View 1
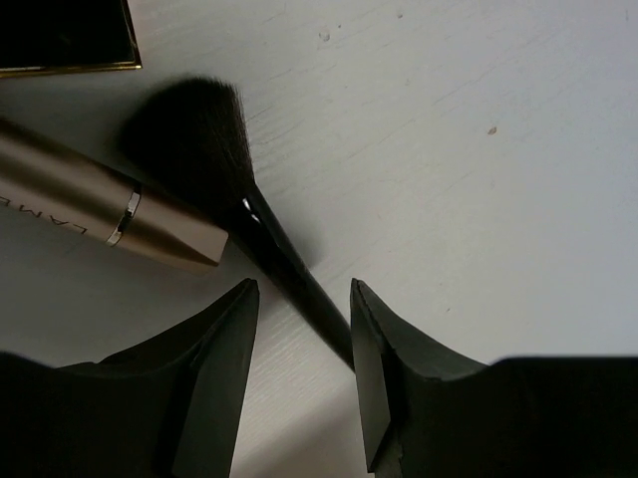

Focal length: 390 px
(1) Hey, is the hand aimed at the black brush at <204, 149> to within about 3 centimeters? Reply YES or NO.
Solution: NO.
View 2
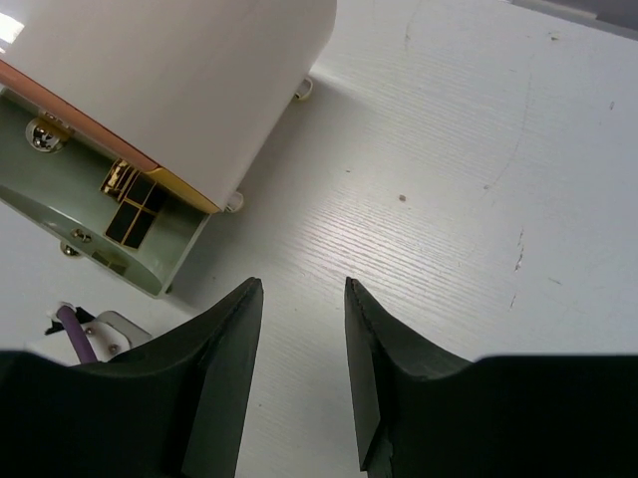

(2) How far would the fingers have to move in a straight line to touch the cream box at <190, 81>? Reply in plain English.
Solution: The cream box at <190, 81> is 11.5 centimeters away.
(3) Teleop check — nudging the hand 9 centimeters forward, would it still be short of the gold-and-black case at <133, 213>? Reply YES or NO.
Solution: YES.
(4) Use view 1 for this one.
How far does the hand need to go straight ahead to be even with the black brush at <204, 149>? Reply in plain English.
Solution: Roughly 1.5 centimeters.
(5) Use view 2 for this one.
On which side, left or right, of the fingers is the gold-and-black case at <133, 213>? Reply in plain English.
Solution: Should be left.
